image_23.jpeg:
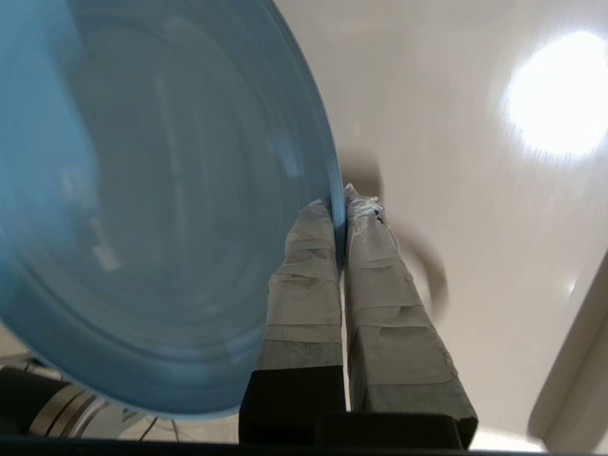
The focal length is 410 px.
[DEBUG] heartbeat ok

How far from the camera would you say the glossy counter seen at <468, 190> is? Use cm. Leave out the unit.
15.3

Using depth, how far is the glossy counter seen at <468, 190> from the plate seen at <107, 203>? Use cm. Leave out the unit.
16.9

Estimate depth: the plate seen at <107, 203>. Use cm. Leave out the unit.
20.4

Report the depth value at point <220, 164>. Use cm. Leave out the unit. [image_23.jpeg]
17.8

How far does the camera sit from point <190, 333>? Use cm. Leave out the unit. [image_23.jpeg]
20.3

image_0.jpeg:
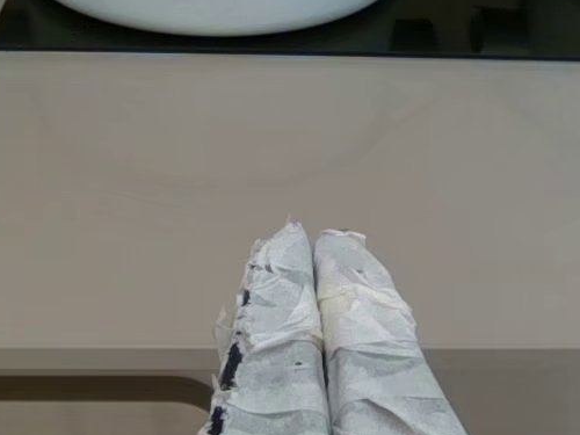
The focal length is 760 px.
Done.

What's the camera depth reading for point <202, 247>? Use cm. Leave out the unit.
38.0

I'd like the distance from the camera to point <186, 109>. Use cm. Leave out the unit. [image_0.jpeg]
48.0

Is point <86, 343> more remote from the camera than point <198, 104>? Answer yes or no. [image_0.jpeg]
No.

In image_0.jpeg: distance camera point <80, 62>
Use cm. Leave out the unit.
51.9

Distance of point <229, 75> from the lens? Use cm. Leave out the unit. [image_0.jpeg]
51.7

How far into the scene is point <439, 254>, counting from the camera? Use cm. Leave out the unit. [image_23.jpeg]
16.5

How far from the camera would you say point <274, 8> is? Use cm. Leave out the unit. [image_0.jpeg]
54.0

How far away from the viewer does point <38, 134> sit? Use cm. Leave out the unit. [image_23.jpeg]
19.2

